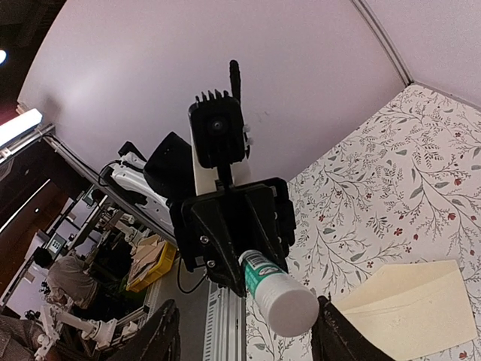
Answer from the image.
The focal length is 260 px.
side shift to align with the envelope near (411, 308): 25 centimetres right
required lateral move for the glue stick near (286, 302): right
TCP vertical move in camera frame for the envelope near (411, 308): down
the envelope near (411, 308) offset from the jaw tips along pointing direction: 12 centimetres
